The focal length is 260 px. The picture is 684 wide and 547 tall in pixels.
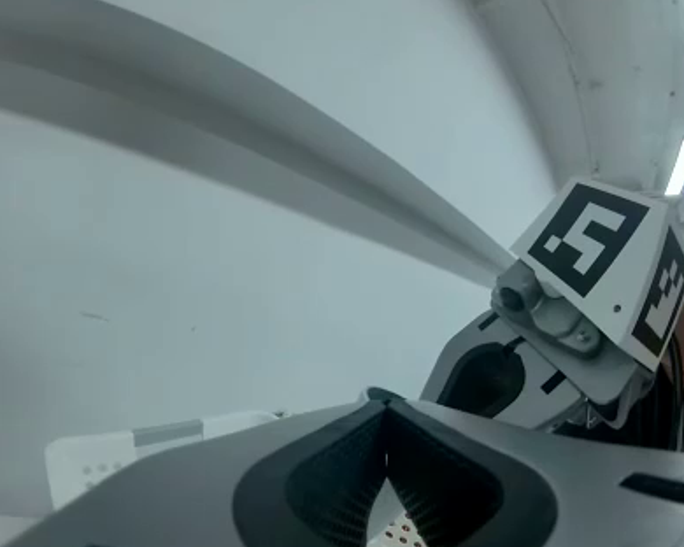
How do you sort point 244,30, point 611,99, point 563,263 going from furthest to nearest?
point 611,99 → point 244,30 → point 563,263

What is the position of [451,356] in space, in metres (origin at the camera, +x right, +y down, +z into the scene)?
(0.080, 0.063, 0.181)

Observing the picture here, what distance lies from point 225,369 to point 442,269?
2.641 feet

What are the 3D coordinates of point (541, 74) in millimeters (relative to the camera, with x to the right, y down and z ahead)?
(1665, -1762, 1550)

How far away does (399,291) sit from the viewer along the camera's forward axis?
0.808 m

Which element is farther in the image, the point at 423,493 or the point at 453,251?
the point at 453,251

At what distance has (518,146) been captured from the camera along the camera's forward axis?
54.44 inches

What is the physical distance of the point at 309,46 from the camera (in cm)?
43.5

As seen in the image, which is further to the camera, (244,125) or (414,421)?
(244,125)

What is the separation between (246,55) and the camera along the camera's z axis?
1.177 ft

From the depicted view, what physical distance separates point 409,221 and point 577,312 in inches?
30.53

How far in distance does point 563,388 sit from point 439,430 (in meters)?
0.083

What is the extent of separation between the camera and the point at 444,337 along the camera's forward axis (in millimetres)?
976

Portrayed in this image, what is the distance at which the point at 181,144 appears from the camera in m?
0.446

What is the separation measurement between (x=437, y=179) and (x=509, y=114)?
4.201 feet

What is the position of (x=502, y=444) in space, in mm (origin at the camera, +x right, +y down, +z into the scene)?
(46, 53, 64)

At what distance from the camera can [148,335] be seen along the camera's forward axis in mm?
428

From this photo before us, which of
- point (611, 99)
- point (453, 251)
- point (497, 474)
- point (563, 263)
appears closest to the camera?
point (497, 474)

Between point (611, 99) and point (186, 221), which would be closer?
point (186, 221)

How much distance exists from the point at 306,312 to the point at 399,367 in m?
0.382

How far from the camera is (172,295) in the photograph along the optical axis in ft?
1.486

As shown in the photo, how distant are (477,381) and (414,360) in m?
0.737

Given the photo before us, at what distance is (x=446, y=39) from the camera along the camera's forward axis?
83.7cm
